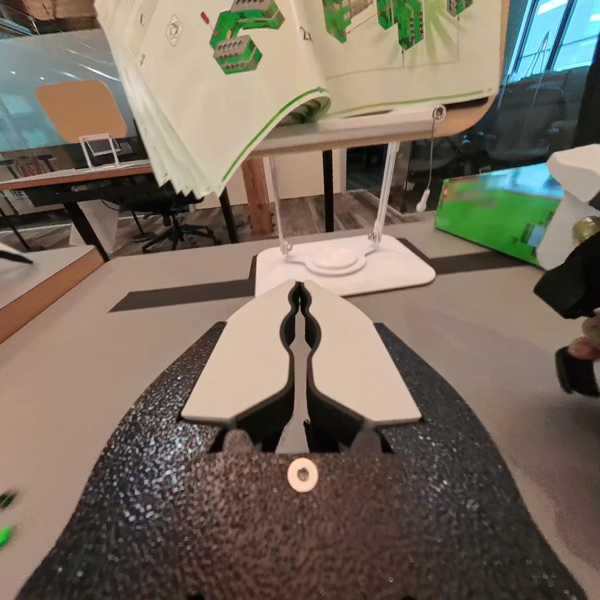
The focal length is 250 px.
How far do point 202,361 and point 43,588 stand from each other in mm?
48

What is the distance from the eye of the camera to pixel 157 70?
221 millimetres

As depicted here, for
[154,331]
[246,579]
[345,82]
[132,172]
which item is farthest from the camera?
[132,172]

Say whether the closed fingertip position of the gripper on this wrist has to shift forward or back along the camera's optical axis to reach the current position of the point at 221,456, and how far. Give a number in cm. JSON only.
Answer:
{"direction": "back", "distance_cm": 9.2}

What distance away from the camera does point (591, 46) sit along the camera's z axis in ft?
11.061

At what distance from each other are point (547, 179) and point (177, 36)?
1.540 ft

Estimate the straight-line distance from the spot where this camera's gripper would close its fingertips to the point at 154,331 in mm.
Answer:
211

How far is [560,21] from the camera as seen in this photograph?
361.1 centimetres

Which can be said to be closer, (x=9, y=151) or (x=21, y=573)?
(x=21, y=573)

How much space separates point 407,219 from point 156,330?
102.22 inches

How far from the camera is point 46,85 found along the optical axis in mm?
1204

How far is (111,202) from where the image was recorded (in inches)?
77.91

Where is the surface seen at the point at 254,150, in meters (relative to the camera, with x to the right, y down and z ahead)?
(-0.046, -0.150, 0.251)

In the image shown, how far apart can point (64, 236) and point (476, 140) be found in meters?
4.945

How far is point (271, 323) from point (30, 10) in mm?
4774

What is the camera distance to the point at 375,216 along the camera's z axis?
260.6cm

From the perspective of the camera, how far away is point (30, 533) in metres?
0.137

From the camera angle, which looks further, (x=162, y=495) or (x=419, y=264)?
(x=419, y=264)

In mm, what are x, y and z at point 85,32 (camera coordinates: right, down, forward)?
(-2237, -2788, 2625)

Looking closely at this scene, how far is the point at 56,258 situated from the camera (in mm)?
409

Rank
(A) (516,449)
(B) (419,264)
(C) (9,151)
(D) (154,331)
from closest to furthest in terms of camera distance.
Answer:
(A) (516,449) < (D) (154,331) < (B) (419,264) < (C) (9,151)

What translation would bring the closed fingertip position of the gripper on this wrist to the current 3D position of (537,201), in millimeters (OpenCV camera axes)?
(273, -105, 147)

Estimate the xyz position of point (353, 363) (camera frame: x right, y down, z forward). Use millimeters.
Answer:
(17, 20, 79)

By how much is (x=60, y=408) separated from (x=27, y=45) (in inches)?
178.14

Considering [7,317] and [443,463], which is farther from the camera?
[7,317]

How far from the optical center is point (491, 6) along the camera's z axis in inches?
9.16

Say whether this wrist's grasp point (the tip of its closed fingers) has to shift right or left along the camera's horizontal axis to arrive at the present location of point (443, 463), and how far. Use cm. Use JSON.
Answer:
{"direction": "right", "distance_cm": 3.1}
